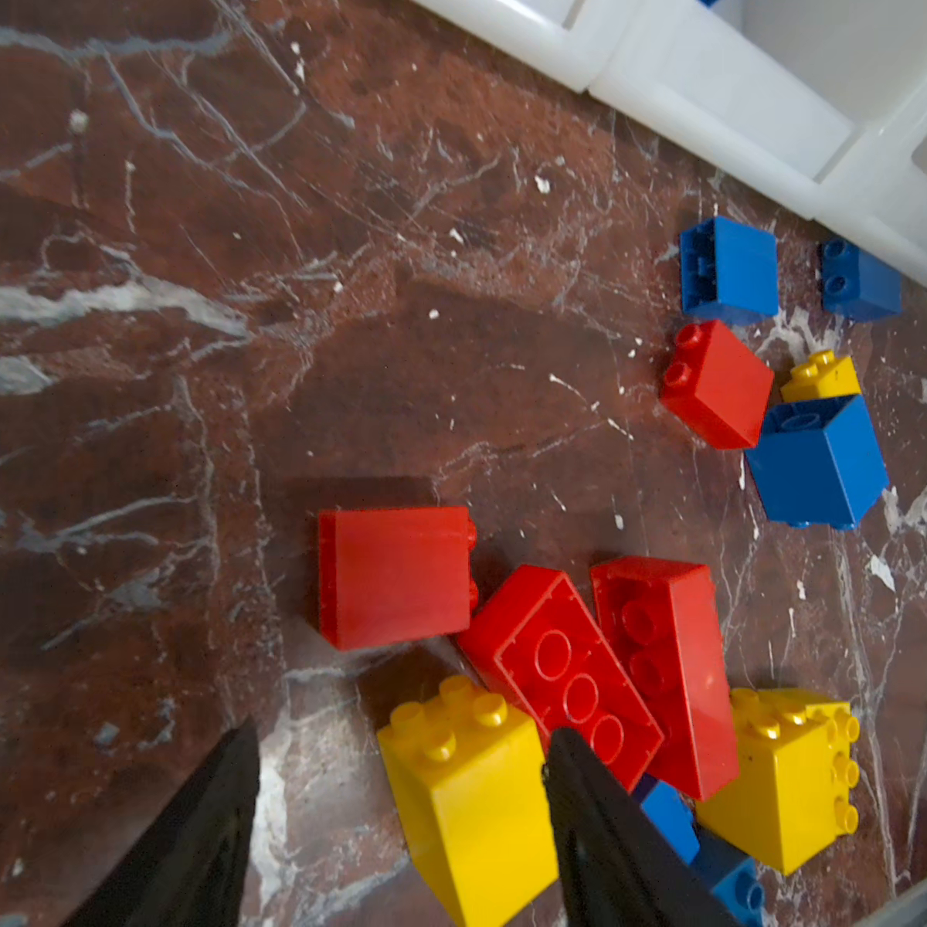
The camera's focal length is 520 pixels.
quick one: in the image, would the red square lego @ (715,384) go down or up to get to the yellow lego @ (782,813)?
down
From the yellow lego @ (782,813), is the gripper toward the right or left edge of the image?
left
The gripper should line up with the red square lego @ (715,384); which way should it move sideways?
right
